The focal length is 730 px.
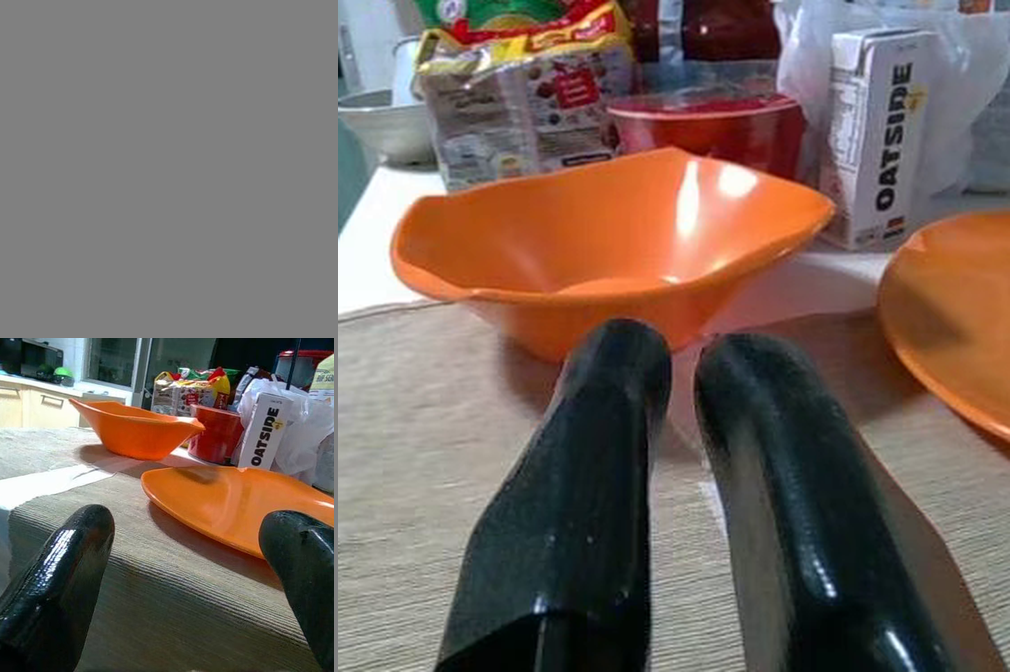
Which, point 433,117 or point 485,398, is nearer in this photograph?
point 485,398

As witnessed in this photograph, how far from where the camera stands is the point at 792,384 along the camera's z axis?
0.273 feet

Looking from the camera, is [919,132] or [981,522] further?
[919,132]

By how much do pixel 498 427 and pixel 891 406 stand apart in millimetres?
148

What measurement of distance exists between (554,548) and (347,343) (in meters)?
0.328

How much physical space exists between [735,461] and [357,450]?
8.83 inches

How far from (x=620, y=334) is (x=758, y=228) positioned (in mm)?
262

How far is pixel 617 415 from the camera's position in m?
0.077

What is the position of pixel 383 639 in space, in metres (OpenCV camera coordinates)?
(-0.077, 0.080, 0.191)

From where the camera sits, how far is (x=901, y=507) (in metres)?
0.069

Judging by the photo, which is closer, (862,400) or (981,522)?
(981,522)

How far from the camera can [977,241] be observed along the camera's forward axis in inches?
15.09

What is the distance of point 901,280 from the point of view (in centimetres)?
34.9

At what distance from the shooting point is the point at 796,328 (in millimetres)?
337

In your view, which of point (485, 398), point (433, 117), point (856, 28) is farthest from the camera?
point (433, 117)

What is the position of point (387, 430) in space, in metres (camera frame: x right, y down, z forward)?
(-0.112, 0.037, 0.281)

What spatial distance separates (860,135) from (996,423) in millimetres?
209

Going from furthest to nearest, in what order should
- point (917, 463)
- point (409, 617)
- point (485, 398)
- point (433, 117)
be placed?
point (433, 117), point (485, 398), point (917, 463), point (409, 617)

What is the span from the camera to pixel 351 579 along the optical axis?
0.211 metres

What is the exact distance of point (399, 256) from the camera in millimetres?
302

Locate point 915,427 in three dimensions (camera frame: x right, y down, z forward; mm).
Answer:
(85, 32, 266)

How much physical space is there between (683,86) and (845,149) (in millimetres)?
156

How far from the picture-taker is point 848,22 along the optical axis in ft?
1.278
